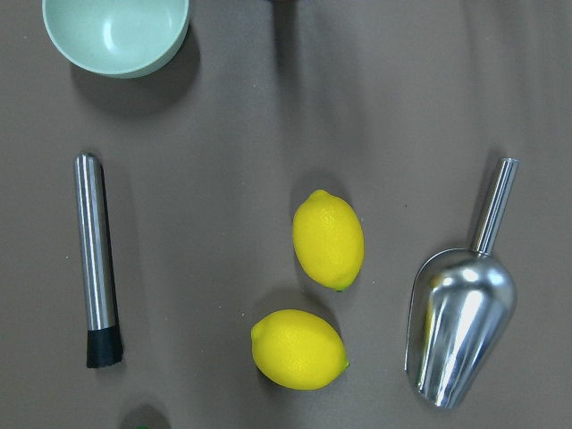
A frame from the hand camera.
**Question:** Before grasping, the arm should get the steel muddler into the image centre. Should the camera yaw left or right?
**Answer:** left

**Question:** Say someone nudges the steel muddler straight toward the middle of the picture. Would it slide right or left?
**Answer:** right

